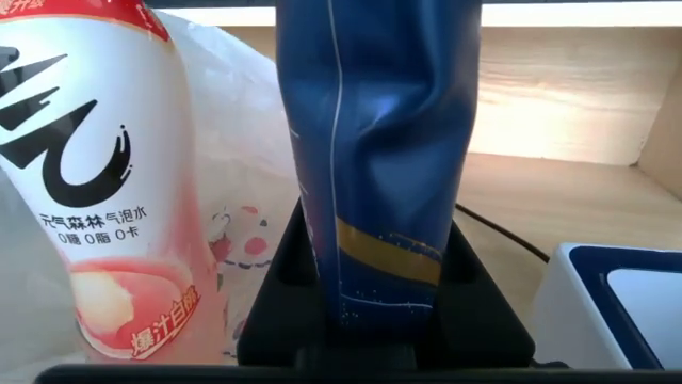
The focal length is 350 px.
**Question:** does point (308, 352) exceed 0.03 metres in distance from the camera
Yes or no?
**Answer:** yes

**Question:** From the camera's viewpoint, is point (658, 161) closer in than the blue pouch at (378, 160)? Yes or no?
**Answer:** no

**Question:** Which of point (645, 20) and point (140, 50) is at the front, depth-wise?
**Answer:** point (140, 50)

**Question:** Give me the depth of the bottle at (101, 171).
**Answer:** roughly 0.113 metres

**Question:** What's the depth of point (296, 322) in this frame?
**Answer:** roughly 0.070 metres

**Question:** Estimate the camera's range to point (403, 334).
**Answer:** roughly 0.074 metres

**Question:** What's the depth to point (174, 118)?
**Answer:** roughly 0.127 metres

